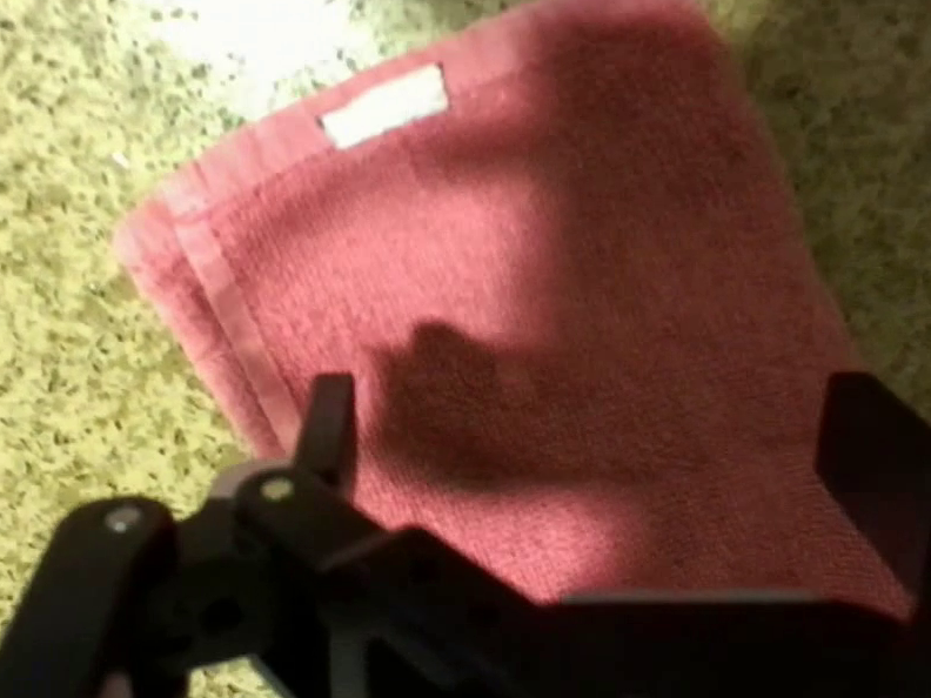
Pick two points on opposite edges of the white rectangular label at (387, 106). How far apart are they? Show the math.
Actual size: about 3.0 cm
Endpoints: (323, 131), (444, 84)
Size in pixels = sqrt((444 - 323)^2 + (131 - 84)^2) = 130 px
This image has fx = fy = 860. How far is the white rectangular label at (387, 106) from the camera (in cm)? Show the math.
Depth = focal length * actual size / size in pixels = 860 * 3.0 / 130 = 19.8 cm
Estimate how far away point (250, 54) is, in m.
0.206
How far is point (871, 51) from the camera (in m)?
0.199
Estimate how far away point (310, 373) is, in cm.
22.2
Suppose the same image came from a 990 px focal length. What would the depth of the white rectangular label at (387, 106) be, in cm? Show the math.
Depth = focal length * actual size / size in pixels = 990 * 3.0 / 130 = 22.8 cm
